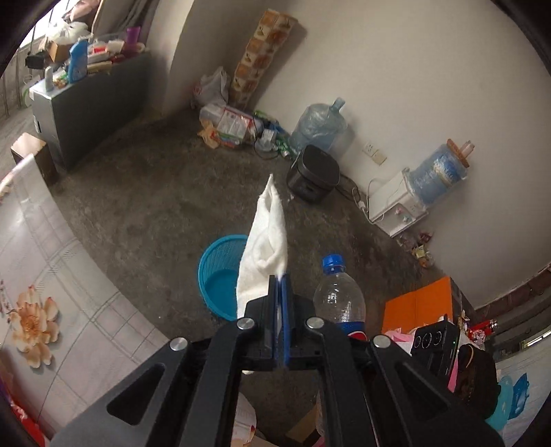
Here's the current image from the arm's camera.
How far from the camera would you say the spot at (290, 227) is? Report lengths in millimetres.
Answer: about 999 mm
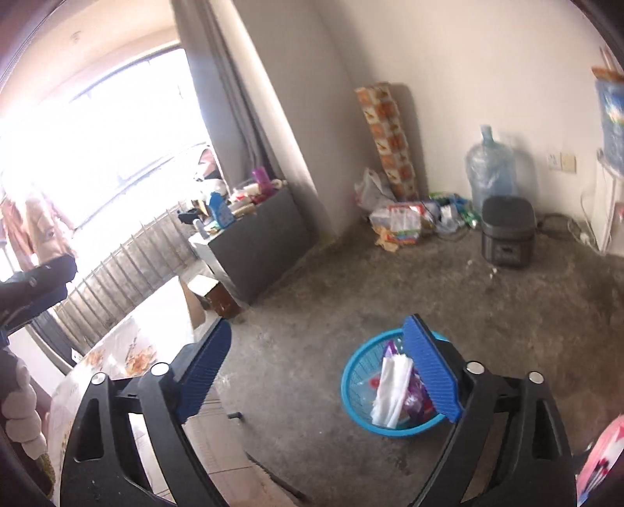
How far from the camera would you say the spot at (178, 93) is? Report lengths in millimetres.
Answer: about 1582 mm
